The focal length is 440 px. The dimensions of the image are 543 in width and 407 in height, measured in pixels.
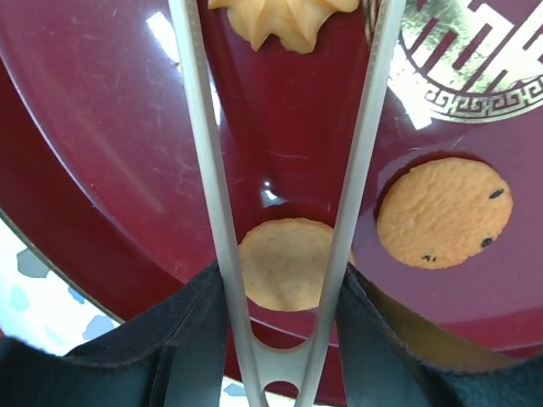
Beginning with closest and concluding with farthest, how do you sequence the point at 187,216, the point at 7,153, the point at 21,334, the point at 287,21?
the point at 287,21, the point at 7,153, the point at 187,216, the point at 21,334

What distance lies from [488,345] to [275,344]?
3.54 inches

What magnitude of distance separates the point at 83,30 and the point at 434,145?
0.109 metres

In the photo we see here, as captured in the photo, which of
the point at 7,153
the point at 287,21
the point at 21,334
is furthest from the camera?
the point at 21,334

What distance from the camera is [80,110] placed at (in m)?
0.136

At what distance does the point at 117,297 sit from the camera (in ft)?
0.495

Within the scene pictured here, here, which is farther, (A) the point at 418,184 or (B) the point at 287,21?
(A) the point at 418,184

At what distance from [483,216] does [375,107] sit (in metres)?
0.058

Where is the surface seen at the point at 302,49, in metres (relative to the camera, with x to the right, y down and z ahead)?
(0.009, -0.042, 0.118)

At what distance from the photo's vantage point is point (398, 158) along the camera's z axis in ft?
0.451

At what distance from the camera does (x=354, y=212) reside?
0.120m

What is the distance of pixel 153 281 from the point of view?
0.532 feet

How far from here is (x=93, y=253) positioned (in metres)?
0.149

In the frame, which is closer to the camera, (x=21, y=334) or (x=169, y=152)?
(x=169, y=152)

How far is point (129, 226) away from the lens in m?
0.158

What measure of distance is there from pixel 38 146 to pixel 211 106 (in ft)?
0.207

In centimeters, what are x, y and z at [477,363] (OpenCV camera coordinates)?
(3.2, 2.5, 6.6)

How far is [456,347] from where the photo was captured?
7.6 centimetres

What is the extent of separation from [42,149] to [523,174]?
0.154m

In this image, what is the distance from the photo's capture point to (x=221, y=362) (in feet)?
0.397

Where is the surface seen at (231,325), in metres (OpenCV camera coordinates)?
(-0.012, 0.038, 0.133)

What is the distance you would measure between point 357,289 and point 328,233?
36 mm
